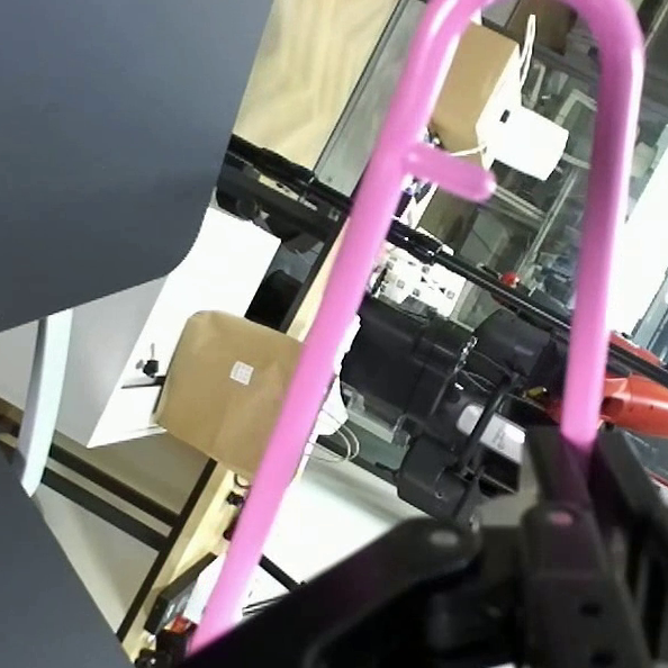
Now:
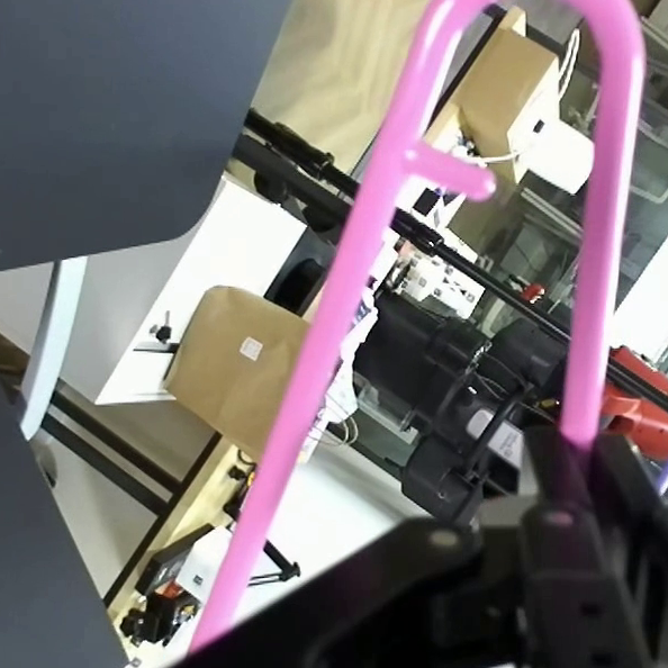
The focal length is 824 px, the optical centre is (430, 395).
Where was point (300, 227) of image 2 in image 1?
[276, 242]
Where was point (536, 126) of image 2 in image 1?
[503, 116]
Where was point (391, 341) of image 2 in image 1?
[375, 346]
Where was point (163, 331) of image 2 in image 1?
[149, 364]
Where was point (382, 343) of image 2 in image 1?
[366, 349]
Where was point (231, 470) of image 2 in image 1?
[229, 496]
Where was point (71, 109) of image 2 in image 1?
[59, 155]
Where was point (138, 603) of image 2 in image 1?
[148, 642]
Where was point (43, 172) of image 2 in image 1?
[35, 224]
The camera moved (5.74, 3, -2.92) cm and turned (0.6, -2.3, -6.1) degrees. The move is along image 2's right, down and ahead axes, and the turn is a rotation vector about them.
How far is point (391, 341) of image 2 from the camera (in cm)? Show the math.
In image 1: (375, 346)
Lens distortion: small
With the camera's turn undone = (375, 346) rotated by (-0.6, 2.3, 6.1) degrees = (413, 351)
Parallax in x = 413 - 391 = 22 px
Pixels from centre = 413 - 430 = -17 px
Depth = (focal length * move right - pixels from centre * move ahead) / parallax = (824 * 5.74 - (-17) * (-2.92)) / 22 = (4729.76 - 49.64) / 22 = 4680.12 / 22 = 212.7 cm
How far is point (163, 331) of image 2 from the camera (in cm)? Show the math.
In image 1: (149, 364)
Lens distortion: small
With the camera's turn undone = (149, 364) rotated by (-0.6, 2.3, 6.1) degrees = (190, 345)
Parallax in x = 190 - 163 = 27 px
Pixels from centre = 190 - 430 = -240 px
Depth = (focal length * move right - pixels from centre * move ahead) / parallax = (824 * 5.74 - (-240) * (-2.92)) / 27 = (4729.76 - 700.8) / 27 = 4028.96 / 27 = 149.2 cm
